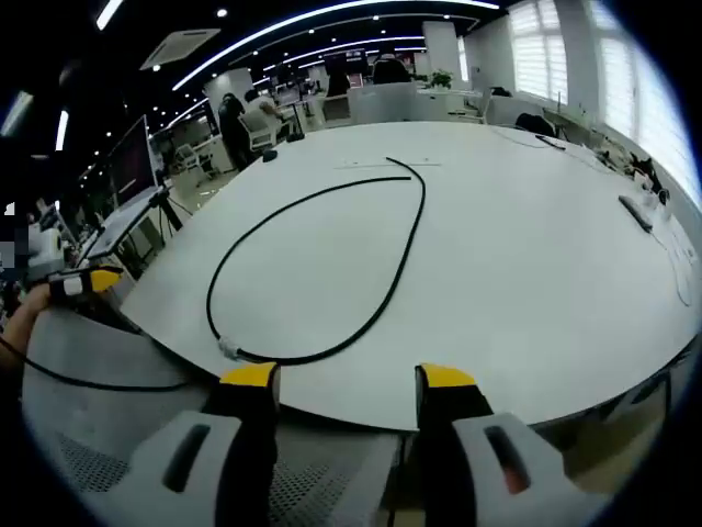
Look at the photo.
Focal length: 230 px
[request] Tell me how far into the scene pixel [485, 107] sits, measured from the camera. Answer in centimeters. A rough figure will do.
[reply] 162 centimeters
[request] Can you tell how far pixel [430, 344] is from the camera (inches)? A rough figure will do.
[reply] 9 inches
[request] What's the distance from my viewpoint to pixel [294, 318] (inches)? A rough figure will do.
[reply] 11 inches
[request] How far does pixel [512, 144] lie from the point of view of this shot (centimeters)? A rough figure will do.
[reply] 62 centimeters
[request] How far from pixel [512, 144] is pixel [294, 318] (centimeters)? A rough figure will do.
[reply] 91 centimeters
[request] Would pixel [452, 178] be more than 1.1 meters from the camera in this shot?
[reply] nope
